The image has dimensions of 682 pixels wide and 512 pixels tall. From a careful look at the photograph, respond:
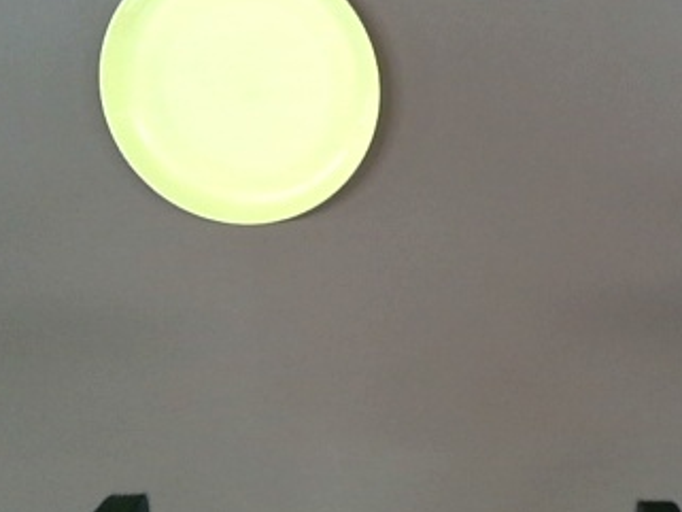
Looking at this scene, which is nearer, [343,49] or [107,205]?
[343,49]

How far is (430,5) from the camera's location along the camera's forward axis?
21.30 inches

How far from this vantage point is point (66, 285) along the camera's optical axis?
2.075ft

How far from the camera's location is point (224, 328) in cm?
62.9

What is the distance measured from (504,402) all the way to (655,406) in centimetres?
11.6

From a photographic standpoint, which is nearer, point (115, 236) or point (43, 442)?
point (115, 236)

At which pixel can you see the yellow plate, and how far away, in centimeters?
(241, 81), 56.9 centimeters

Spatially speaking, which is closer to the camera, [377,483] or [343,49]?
[343,49]

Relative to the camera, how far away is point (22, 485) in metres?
0.689

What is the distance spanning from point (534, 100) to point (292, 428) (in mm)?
308

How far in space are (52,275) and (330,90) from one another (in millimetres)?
247

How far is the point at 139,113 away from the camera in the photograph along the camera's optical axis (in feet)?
1.898

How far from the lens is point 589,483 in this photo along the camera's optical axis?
2.082ft

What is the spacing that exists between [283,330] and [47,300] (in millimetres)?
173

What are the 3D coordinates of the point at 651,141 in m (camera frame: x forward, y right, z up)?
(0.549, 0.216, 0.080)

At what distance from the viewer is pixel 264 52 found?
560 millimetres

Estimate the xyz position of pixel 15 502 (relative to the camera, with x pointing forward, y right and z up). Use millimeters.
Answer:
(694, -253, -194)

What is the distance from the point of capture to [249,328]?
62.6cm
